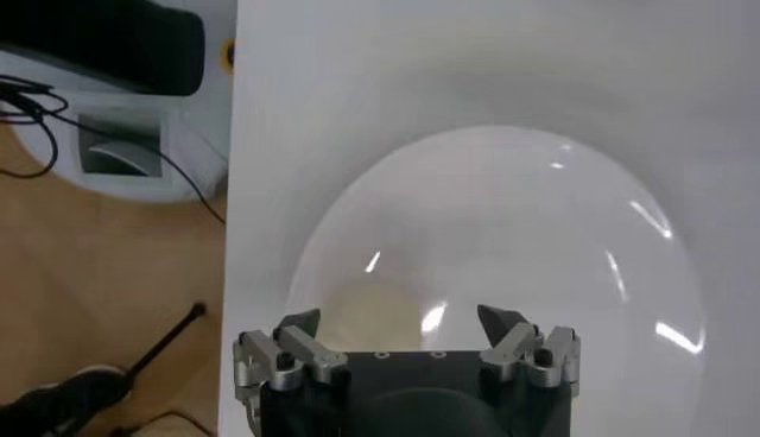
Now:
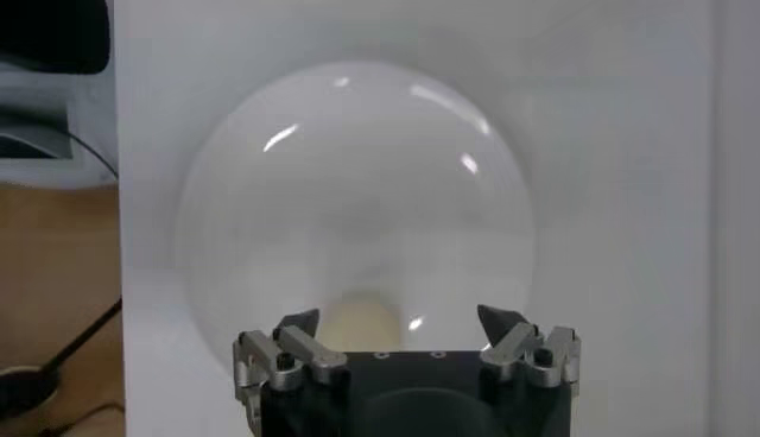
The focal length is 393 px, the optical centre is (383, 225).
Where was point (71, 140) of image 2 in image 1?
[162, 159]
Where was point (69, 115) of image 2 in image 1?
[162, 135]
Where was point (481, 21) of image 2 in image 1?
[641, 70]
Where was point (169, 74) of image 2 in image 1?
[284, 127]
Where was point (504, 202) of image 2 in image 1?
[659, 290]
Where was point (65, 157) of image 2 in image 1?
[156, 175]
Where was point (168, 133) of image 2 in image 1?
[278, 192]
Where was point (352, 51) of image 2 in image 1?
[486, 104]
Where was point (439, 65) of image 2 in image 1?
[588, 122]
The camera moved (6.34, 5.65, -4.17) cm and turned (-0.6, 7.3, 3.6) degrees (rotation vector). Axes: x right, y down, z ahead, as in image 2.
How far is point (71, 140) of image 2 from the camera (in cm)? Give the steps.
Match in image 1: (162, 159)
Lens distortion: small
Corrected for the turn = (162, 159) rotated by (0.6, -7.3, -3.6) degrees = (86, 166)
Disparity in y = 166 − 140 = 26 px
Pixels from centre = 166 − 225 = -59 px
Depth = (focal length × move down − pixels from centre × move ahead) / disparity = (393 × 5.65 − (-59) × (-4.17)) / 26 = (2220.45 − 246.03) / 26 = 1974.42 / 26 = 75.9 cm
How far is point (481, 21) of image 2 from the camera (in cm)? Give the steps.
Match in image 1: (641, 70)
Lens distortion: small
Corrected for the turn = (641, 70) rotated by (0.6, -7.3, -3.6) degrees = (566, 63)
Disparity in x = 566 − 481 = 85 px
Pixels from centre = 566 − 383 = 183 px
Depth = (focal length × move right − pixels from centre × move ahead) / disparity = (393 × 6.34 − 183 × (-4.17)) / 85 = (2491.62 − (-763.11)) / 85 = 3254.73 / 85 = 38.3 cm
